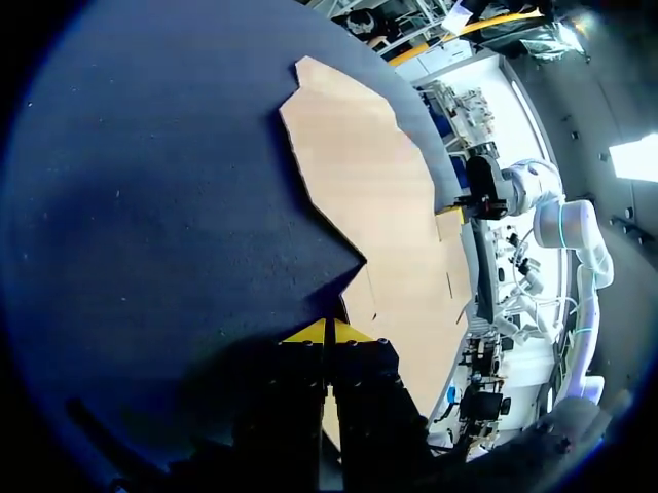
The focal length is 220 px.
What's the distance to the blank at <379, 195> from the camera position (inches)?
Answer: around 6.7 inches
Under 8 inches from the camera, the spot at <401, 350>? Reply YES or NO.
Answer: YES
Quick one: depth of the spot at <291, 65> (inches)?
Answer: around 5.3 inches
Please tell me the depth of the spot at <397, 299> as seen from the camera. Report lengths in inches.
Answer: around 6.3 inches
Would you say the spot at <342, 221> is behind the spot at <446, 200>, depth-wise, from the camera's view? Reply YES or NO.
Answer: NO
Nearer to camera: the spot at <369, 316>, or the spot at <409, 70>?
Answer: the spot at <369, 316>
